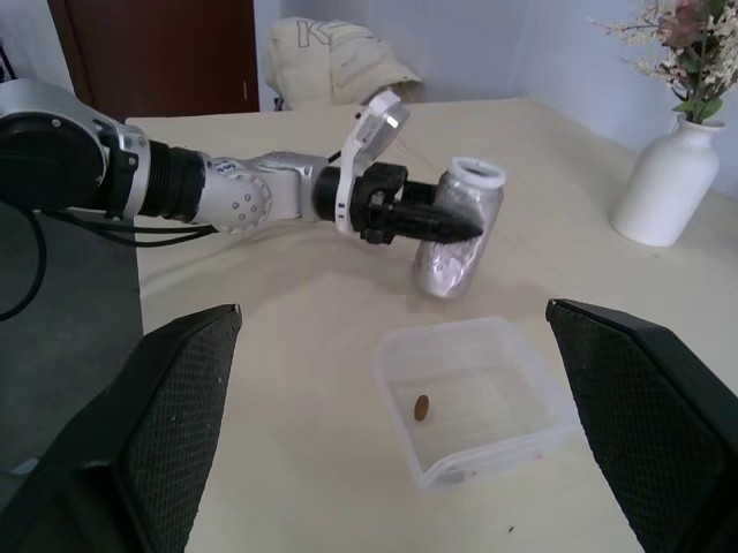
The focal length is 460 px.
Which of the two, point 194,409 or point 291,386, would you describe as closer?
point 194,409

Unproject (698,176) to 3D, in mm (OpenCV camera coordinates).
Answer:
(361, -102, 492)

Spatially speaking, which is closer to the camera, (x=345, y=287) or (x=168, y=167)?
(x=168, y=167)

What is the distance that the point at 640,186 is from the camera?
0.529m

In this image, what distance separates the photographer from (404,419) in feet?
1.031

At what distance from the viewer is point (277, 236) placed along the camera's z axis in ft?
1.560

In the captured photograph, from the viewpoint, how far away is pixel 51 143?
0.857 ft

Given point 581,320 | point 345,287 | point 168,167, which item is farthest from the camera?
point 345,287

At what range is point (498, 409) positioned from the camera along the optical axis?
0.329 metres

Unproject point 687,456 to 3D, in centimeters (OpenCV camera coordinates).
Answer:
(4.3, 2.5, 6.1)

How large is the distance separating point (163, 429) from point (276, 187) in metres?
0.326

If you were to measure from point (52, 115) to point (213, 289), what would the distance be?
7.23 inches

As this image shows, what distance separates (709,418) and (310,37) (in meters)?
1.483

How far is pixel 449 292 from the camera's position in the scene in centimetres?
39.4

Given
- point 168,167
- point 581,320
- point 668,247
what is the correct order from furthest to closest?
point 668,247, point 168,167, point 581,320

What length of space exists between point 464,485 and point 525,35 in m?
0.993

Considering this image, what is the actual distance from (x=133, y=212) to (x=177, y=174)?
0.041 m

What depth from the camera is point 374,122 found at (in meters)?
0.332

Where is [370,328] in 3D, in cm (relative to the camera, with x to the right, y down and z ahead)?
(0.6, 4.8, 38.4)

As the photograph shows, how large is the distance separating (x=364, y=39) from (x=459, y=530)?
1.381 metres

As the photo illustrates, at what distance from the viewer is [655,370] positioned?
0.221 feet

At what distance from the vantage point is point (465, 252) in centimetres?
37.4

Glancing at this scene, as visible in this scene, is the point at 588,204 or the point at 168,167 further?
the point at 588,204
